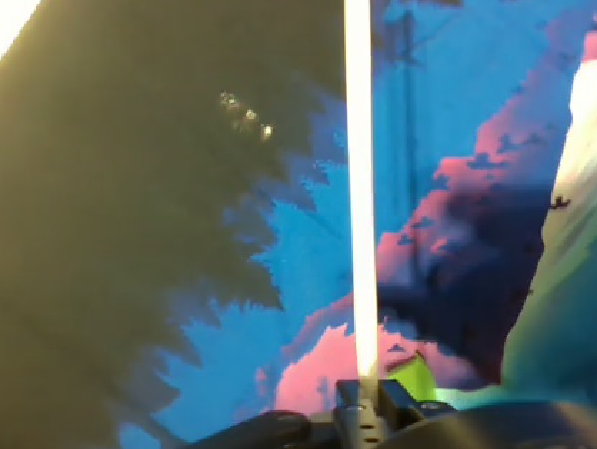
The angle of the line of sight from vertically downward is 6°.
